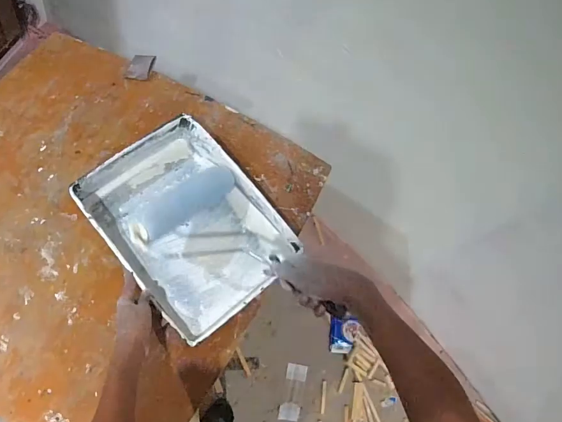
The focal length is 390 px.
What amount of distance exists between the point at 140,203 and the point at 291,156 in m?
0.350

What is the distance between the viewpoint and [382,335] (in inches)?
17.86

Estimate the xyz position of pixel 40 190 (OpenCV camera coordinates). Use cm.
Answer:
(-46.6, -5.1, 66.6)

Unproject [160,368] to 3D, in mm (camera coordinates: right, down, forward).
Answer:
(-191, 261, 588)

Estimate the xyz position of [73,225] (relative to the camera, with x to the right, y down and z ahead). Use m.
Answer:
(-0.384, 0.021, 0.658)

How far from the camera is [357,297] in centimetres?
47.8

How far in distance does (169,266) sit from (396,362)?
0.418m

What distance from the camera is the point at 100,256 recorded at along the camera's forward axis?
65.3 centimetres

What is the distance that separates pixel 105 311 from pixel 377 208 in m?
1.130

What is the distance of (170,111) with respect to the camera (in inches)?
32.42

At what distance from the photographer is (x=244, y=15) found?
3.914ft

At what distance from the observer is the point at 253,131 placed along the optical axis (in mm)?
873

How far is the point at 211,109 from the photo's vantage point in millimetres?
868

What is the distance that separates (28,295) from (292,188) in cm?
57.4

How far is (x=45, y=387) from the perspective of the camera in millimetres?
523

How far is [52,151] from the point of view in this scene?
707mm
